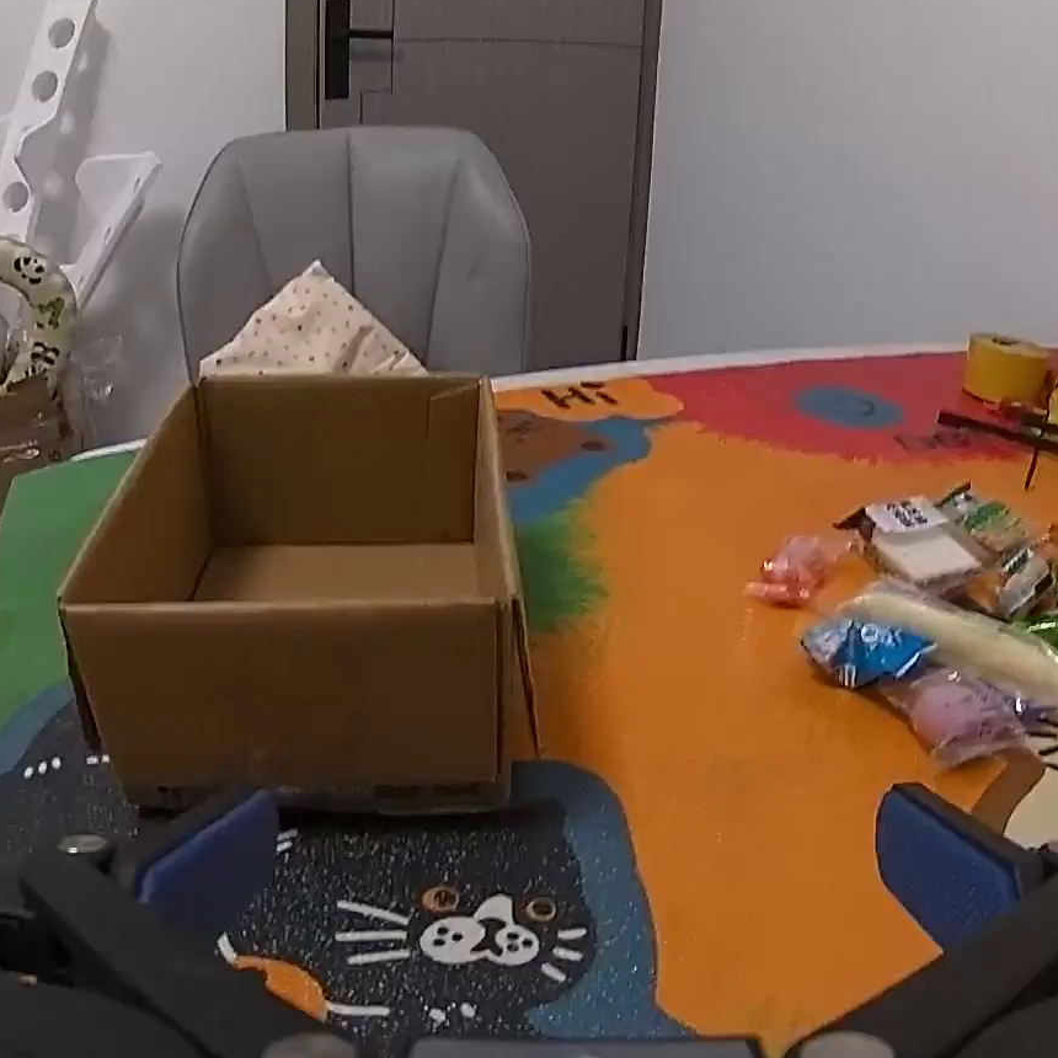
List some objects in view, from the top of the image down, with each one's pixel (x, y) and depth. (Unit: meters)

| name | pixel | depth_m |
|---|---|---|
| gray leather chair | [423, 225] | 1.174 |
| yellow tape roll | [999, 369] | 0.757 |
| packaged snack | [910, 538] | 0.498 |
| packaged snack | [802, 565] | 0.472 |
| brown cardboard box | [311, 582] | 0.458 |
| packaged snack | [853, 652] | 0.407 |
| packaged snack | [960, 717] | 0.362 |

